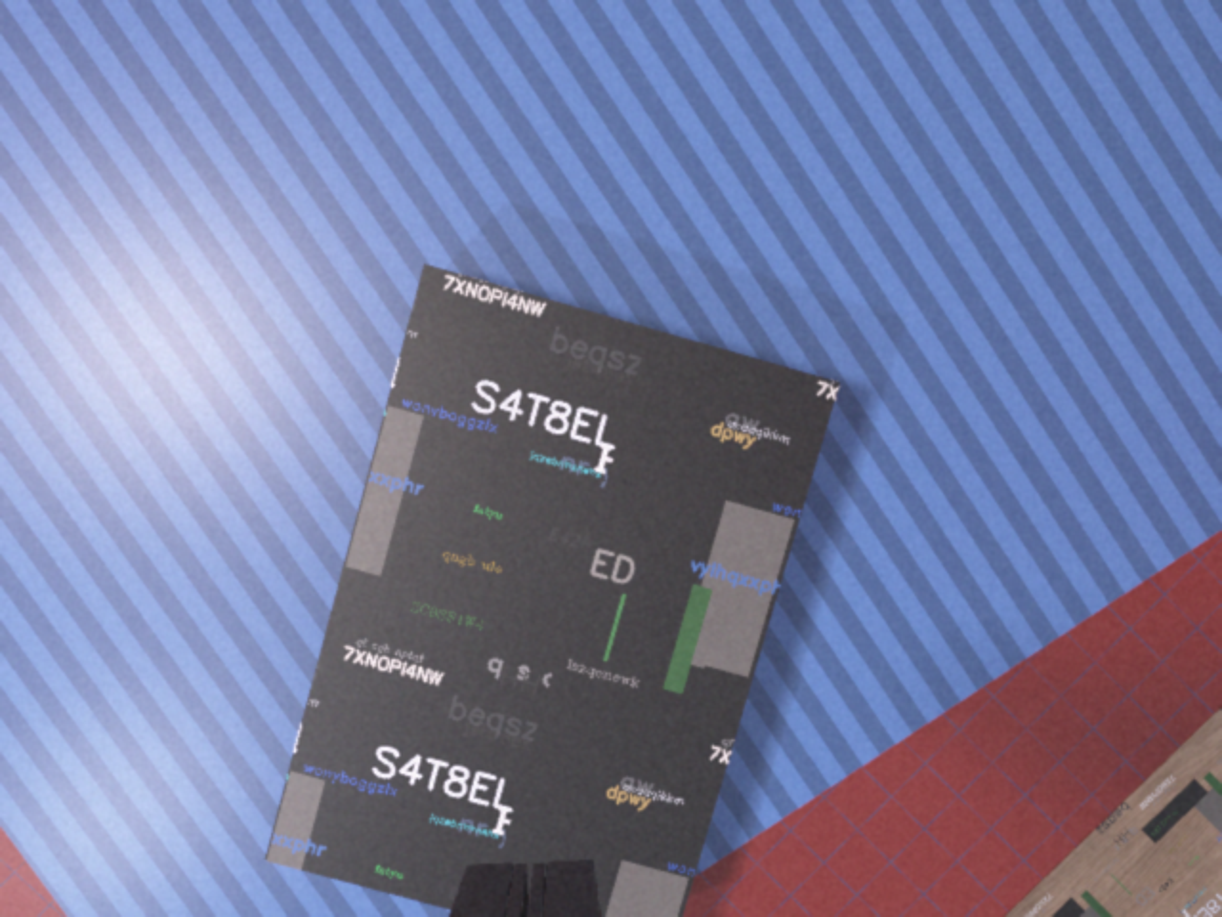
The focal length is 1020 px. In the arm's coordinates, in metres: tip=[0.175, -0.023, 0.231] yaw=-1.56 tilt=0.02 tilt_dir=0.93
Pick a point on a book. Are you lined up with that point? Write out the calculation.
Book: pixel (548, 600)
Where the gripper would land: (567, 620)
Error right in the picture ≈ -0.006 m
Error up in the picture ≈ 0.006 m
Picture right, in the arm's axes = (cos(yaw), sin(yaw)) = (cos(-1.56), sin(-1.56)) = (0.011, -1.000)
Picture up, in the arm's axes = (-sin(yaw), cos(yaw)) = (1.000, 0.011)
Move = error right · picture right + error up · picture up = -0.006 · (0.011, -1.000) + 0.006 · (1.000, 0.011) = (0.006, 0.006) m
Target = tip + move = (0.175, -0.023) + (0.006, 0.006) = (0.181, -0.017) m
Distance to move = √(0.006² + 0.006²) = 0.008 m
Lined up (within 0.02 m)? 0.008 < 0.02, so yes
